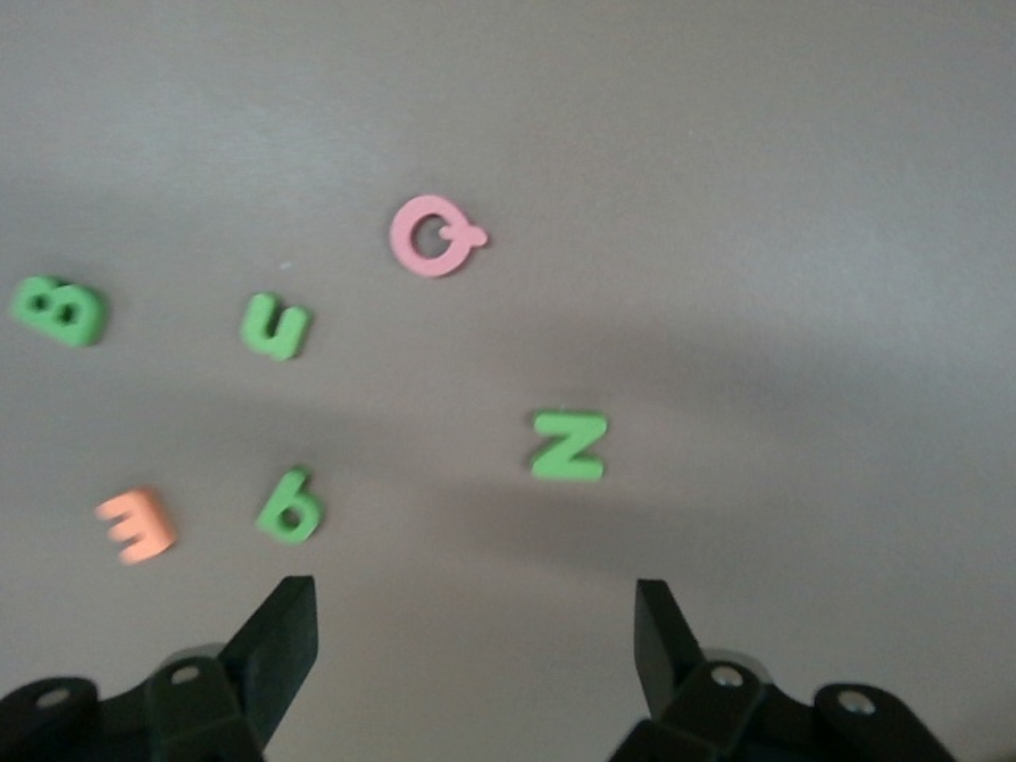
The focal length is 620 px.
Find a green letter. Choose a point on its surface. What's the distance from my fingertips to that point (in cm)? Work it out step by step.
Where the fingertips would meet: at (474, 620), depth ≈ 16.4 cm
Green letter: at (580, 429), depth ≈ 27.5 cm
Ahead = object depth - fingertip depth = 27.5 - 16.4 = 11.1 cm
Right of the fingertips ≈ 4.0 cm
Down from the fingertips ≈ -4.4 cm
Straight-line distance = √(ahead² + right² + down²) = √(11.1² + 4.0² + (-4.4)²) = 12.6 cm
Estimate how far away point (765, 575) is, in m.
0.298
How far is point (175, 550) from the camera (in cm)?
29.1
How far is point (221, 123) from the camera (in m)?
0.252
